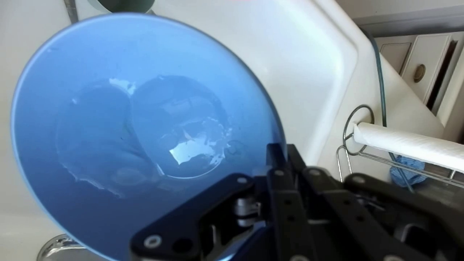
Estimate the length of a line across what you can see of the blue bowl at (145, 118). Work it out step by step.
Real size ≈ 15.5 cm
Opposite edges: (29, 188), (231, 52)
Size in the image = √((231 − 29)² + (188 − 52)²) = 244 px
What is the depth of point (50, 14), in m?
0.415
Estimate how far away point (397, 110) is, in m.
0.822
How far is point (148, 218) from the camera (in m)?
0.201
